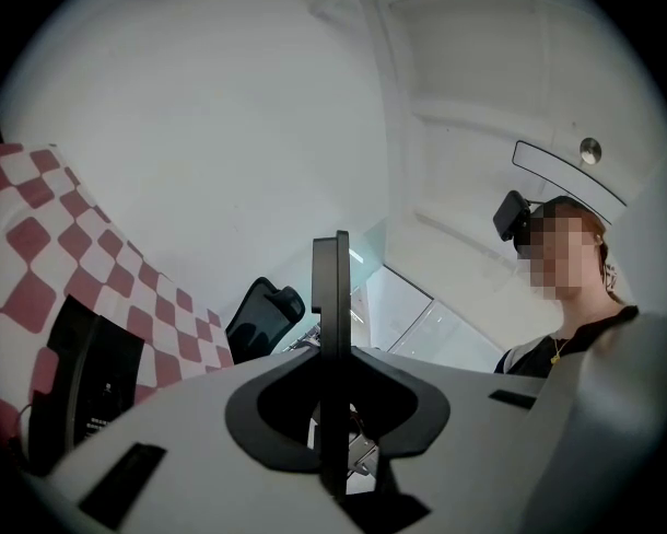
In the real scene, the point at 222,316 and the point at 409,124 are separated by 2.49 m, point to point.
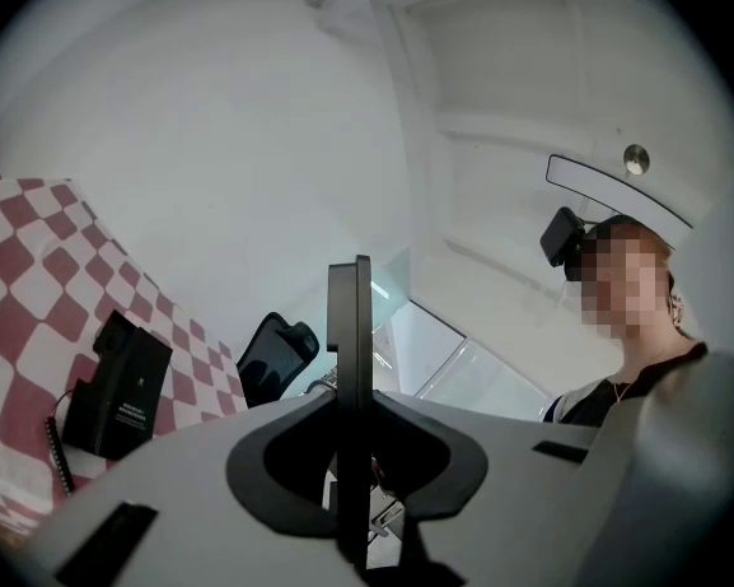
In the real scene, the black office chair @ 276,352 and the point at 461,373 are separated by 1.62 m, point to point.
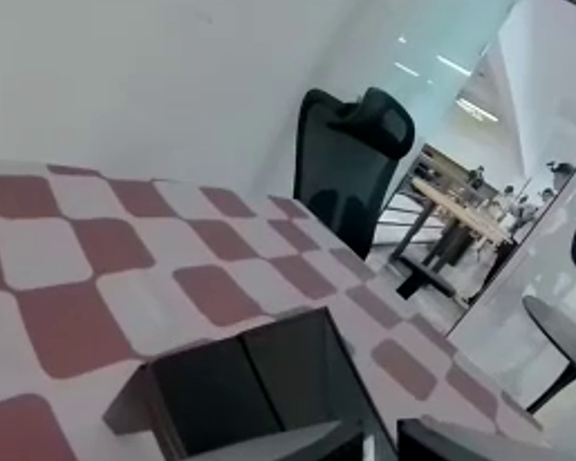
In the real scene, the point at 574,182 and the point at 229,191 are separated by 1.72 m, point to point.
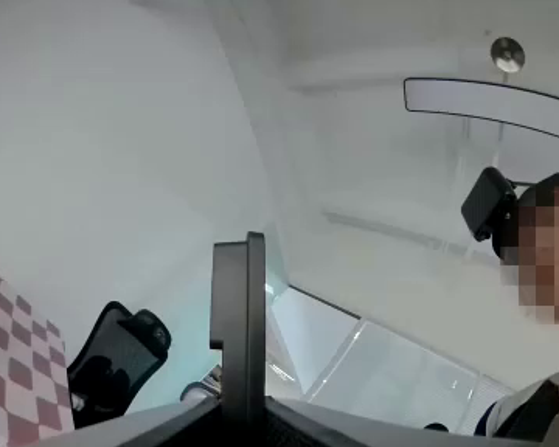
In the real scene, the point at 86,138 and the point at 126,146 are separated by 0.22 m, point to point.
